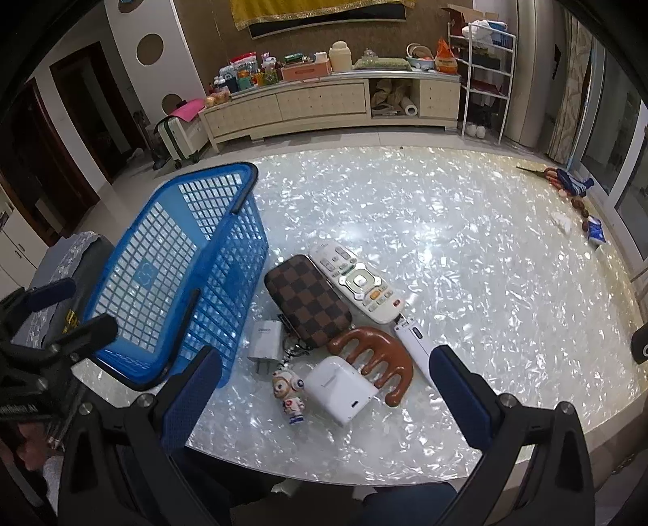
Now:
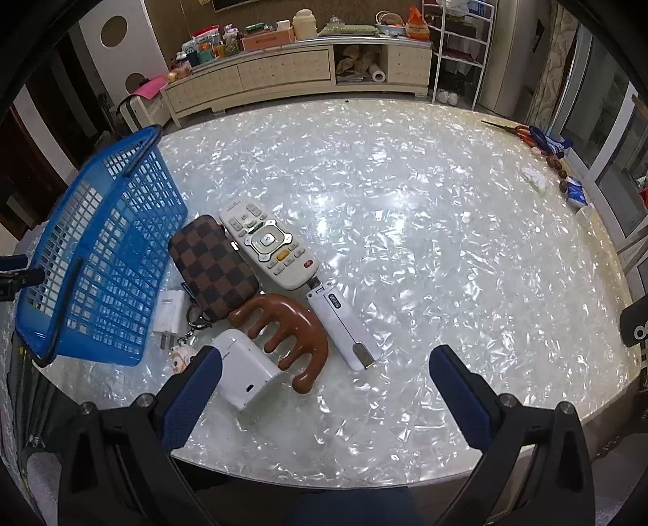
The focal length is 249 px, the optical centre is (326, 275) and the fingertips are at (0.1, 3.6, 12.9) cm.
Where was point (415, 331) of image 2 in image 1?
[474, 355]
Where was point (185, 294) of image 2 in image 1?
[282, 325]
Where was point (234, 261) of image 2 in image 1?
[331, 298]
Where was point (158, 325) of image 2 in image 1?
[256, 352]
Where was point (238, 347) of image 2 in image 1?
[343, 371]
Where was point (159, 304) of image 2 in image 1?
[255, 333]
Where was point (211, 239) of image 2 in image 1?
[309, 278]
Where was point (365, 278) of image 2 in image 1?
[436, 314]
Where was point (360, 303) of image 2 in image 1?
[434, 335]
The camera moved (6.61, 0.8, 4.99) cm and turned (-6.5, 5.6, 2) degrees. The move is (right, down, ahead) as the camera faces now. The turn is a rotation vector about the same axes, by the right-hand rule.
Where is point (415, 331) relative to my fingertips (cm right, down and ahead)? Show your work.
Same point in image 1: (474, 355)
Lens distortion: too large to triangulate
Estimated depth ≈ 20.4 cm
Right of the camera ≈ 7.8 cm
Down from the camera ≈ 4.9 cm
Offset = (right, down, depth) - fingertips = (7.8, 4.9, 20.4) - (0.1, 3.6, 12.9) = (7.7, 1.3, 7.5) cm
Between the fingers? no
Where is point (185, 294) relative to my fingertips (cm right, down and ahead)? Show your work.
Same point in image 1: (282, 325)
Lens distortion: too large to triangulate
Estimated depth ≈ 21.6 cm
Right of the camera ≈ -13.9 cm
Down from the camera ≈ 1.9 cm
Offset = (right, down, depth) - fingertips = (-13.9, 1.9, 21.6) - (0.1, 3.6, 12.9) = (-14.0, -1.7, 8.7) cm
Between the fingers? no
